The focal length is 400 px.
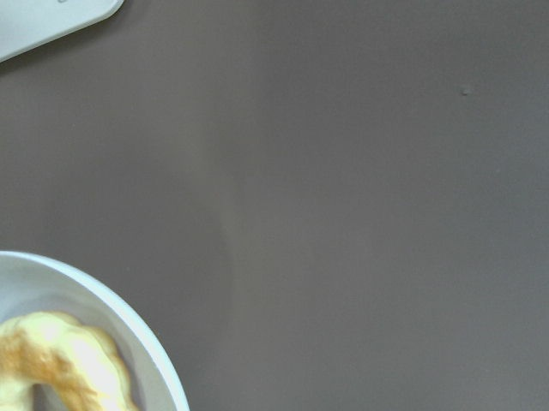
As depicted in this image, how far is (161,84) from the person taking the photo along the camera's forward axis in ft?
1.10

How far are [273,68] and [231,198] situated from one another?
0.347 ft

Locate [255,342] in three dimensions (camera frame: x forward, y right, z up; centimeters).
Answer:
(31.6, -1.6, -11.1)

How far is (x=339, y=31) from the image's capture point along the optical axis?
0.28 metres

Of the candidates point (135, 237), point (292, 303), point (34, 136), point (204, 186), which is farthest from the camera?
point (34, 136)

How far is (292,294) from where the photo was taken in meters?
0.30

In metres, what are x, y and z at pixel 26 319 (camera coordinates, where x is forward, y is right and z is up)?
(0.219, -0.138, -0.064)

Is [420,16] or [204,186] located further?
[204,186]

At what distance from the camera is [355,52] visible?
0.921 ft

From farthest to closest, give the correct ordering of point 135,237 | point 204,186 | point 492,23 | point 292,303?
point 135,237
point 204,186
point 292,303
point 492,23

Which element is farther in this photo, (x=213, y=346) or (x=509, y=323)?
(x=213, y=346)

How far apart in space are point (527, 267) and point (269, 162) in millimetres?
187

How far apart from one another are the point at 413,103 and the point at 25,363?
0.925 ft

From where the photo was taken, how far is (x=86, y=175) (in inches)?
14.46

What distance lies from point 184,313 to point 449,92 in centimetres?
26.5

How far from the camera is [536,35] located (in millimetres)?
244

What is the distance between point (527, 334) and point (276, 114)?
22.6cm

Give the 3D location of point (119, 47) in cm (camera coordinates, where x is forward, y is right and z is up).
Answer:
(35.0, -13.7, 13.9)

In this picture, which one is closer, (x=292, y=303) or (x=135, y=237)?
(x=292, y=303)

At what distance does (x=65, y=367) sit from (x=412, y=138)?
249 millimetres

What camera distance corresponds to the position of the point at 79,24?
35.6 centimetres

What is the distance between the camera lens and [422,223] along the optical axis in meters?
0.27

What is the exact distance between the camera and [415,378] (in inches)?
10.83
